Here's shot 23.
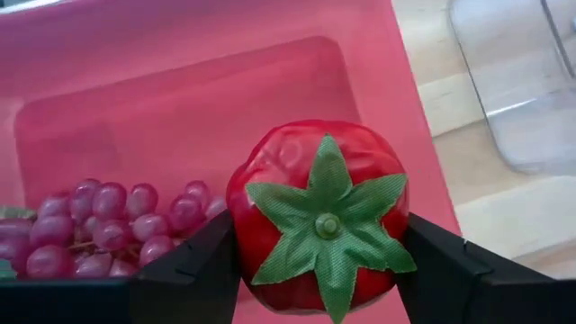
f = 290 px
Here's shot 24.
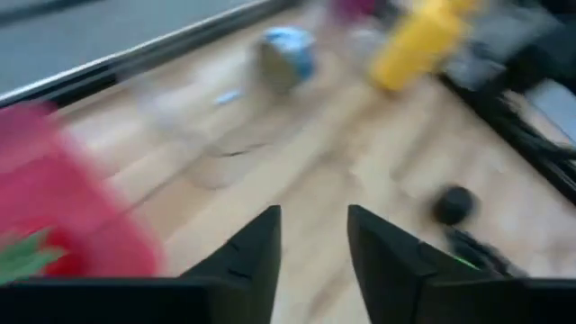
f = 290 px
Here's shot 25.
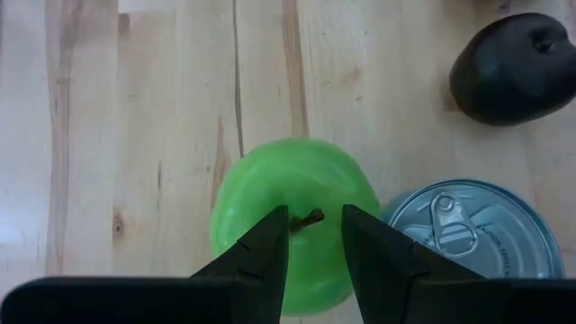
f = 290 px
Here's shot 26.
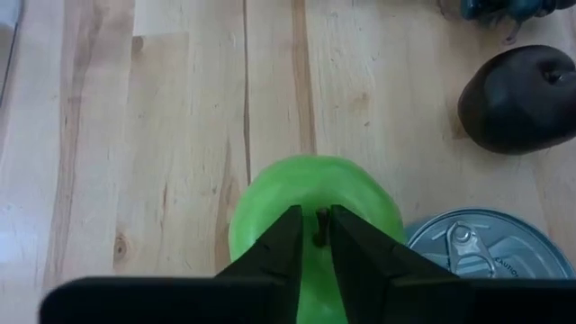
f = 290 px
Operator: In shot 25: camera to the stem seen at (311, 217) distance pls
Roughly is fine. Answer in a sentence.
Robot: In camera coordinates, the stem seen at (311, 217) has a depth of 110 mm.
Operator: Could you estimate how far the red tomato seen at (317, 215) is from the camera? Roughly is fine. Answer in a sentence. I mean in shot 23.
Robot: Measured from the camera, the red tomato seen at (317, 215) is 78 mm away.
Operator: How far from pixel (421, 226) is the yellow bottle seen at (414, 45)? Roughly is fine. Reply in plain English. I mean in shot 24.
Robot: Straight-line distance, the yellow bottle seen at (414, 45) to pixel (421, 226): 261 mm.
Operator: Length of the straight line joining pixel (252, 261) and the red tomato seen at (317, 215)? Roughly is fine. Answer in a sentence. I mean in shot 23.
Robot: The actual distance between pixel (252, 261) and the red tomato seen at (317, 215) is close to 22 mm.
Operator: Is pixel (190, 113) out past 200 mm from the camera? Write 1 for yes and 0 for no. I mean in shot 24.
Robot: 1
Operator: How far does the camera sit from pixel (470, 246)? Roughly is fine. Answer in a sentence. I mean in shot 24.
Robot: Pixel (470, 246) lies at roughly 391 mm from the camera.
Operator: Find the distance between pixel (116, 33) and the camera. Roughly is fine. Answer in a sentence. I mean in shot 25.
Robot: Measured from the camera, pixel (116, 33) is 208 mm away.
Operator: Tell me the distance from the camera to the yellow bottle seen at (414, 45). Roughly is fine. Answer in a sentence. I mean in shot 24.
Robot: The estimated depth of the yellow bottle seen at (414, 45) from the camera is 423 mm.
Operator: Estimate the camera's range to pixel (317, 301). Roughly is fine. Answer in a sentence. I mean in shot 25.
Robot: The distance from the camera to pixel (317, 301) is 111 mm.
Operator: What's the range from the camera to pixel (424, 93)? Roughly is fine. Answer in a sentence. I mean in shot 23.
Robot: Along the camera's viewing axis, pixel (424, 93) is 206 mm out.
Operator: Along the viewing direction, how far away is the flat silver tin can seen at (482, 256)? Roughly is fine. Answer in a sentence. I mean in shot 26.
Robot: Looking through the camera, the flat silver tin can seen at (482, 256) is about 139 mm away.
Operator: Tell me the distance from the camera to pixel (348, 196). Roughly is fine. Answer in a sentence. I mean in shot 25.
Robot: Relative to the camera, pixel (348, 196) sits at a depth of 114 mm.
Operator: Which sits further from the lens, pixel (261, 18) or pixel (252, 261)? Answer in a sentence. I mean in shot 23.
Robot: Of pixel (252, 261) and pixel (261, 18), the more distant from the viewpoint is pixel (261, 18).
